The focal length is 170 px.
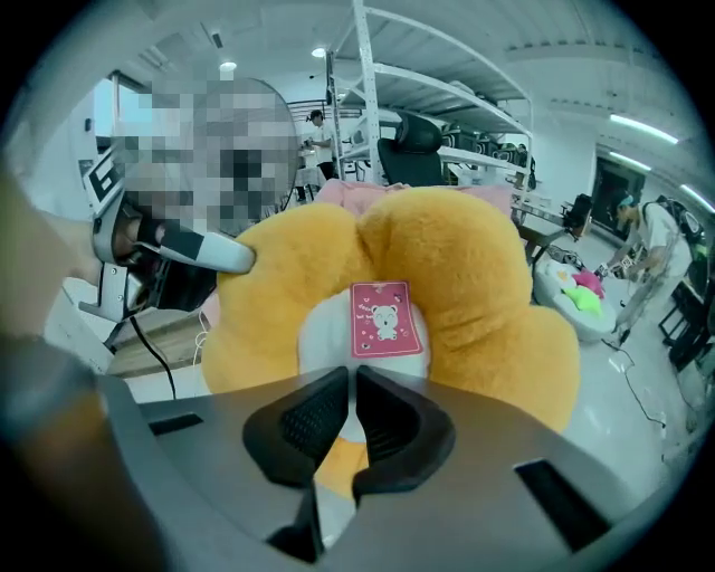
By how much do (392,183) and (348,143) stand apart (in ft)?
2.65

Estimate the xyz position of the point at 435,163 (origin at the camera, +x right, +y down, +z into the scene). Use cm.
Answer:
(43.4, -62.9, 73.7)

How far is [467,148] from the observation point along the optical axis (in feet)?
3.19

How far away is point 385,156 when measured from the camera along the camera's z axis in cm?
52.4

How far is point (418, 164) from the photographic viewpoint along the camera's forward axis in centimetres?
64.6

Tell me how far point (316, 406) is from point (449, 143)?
1.63 m

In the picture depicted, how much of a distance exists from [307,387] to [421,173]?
87.2 cm

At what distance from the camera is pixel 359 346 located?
0.338 ft

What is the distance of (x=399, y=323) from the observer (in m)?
0.11

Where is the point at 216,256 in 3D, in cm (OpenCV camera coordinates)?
(-9.8, -1.8, 10.1)

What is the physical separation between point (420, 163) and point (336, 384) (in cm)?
89.4

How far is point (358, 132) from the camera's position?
838 mm

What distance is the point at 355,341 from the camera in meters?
0.10

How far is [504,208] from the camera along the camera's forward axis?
22.1 cm

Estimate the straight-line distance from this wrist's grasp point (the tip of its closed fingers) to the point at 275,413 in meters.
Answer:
0.06

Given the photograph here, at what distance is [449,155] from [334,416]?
131.7 cm

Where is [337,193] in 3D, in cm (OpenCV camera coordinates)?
(-5.8, -33.2, 59.2)

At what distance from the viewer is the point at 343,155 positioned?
108.5cm

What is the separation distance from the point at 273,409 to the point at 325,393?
0.03m
